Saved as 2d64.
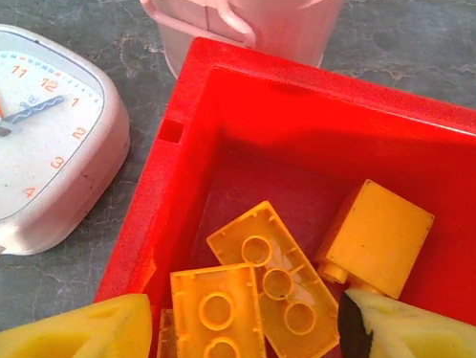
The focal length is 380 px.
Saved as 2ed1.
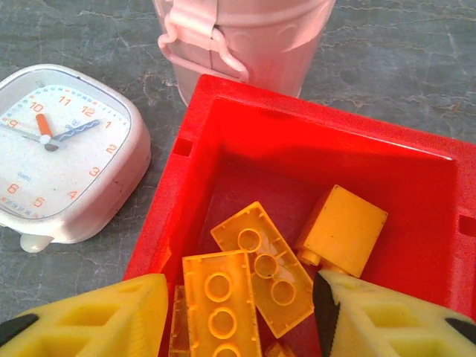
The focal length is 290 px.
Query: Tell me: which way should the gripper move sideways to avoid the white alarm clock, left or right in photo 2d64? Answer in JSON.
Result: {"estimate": "right"}
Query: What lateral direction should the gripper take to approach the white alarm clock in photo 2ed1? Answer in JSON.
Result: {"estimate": "left"}
